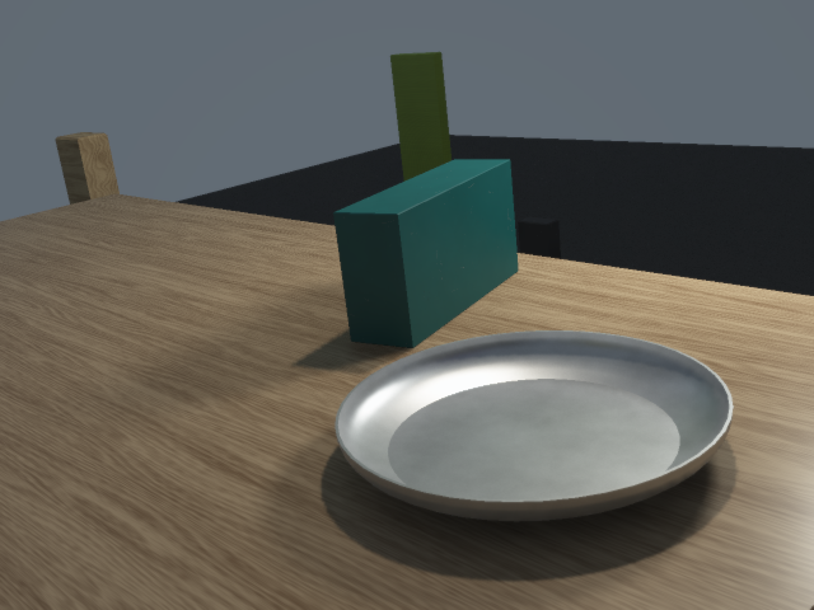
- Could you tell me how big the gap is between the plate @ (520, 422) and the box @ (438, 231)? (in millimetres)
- About 75 millimetres
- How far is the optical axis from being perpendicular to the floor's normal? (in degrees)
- About 18°
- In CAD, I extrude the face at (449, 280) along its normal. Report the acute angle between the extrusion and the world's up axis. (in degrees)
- About 90°
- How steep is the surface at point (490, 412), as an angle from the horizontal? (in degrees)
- About 0°
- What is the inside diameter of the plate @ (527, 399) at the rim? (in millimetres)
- About 221 millimetres
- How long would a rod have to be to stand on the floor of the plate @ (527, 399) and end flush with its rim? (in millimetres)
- About 24 millimetres
